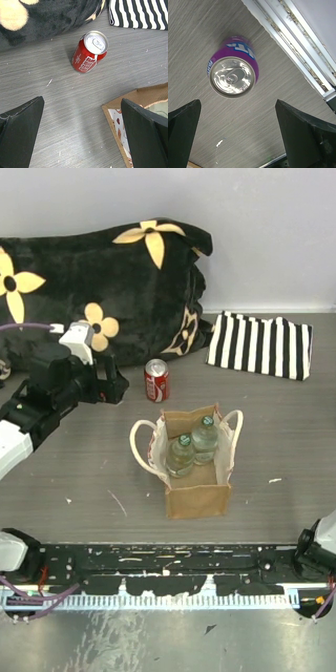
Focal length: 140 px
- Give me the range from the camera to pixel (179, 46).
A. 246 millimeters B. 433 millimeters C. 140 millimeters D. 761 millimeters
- A
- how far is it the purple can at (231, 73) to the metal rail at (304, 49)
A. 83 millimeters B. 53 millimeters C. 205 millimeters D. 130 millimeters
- C
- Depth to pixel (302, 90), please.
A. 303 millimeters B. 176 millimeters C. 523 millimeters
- A
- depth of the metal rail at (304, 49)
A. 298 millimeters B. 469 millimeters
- A
